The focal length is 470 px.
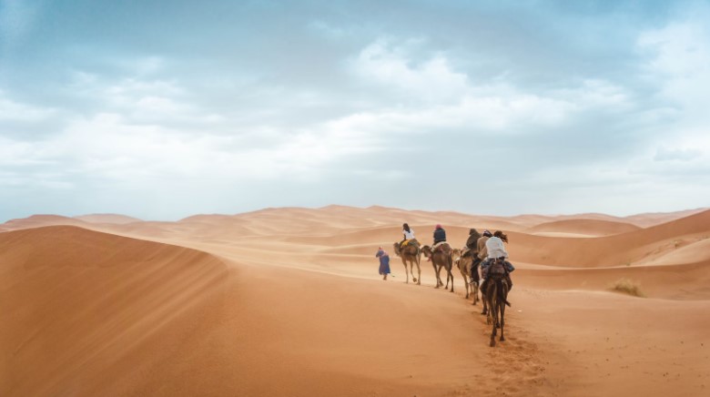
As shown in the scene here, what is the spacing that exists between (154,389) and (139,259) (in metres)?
11.1

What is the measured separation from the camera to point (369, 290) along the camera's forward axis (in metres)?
12.6

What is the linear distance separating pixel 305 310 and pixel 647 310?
885 centimetres

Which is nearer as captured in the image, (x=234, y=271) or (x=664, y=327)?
(x=664, y=327)

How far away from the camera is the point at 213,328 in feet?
32.2

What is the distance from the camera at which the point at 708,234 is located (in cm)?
3216

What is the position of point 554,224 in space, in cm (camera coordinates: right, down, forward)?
(2848, 370, 6756)

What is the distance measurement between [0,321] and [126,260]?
4355 millimetres

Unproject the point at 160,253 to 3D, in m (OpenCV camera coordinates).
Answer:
(-7.60, 2.15, 18.53)

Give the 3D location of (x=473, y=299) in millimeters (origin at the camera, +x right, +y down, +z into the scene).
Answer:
(3558, 3013, 14195)

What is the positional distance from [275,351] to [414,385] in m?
2.78

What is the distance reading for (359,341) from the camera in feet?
31.1

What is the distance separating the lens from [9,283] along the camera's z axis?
18625 mm

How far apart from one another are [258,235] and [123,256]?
40.8 metres

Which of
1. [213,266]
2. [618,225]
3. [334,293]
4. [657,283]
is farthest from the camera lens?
[618,225]

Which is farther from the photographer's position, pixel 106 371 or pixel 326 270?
pixel 326 270

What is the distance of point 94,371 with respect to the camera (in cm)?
1093

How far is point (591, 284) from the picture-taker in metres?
22.5

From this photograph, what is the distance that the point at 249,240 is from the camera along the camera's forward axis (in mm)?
45844

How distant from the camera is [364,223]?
79250mm

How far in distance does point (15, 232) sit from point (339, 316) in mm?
21837

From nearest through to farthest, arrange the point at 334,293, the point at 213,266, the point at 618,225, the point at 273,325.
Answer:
the point at 273,325, the point at 334,293, the point at 213,266, the point at 618,225
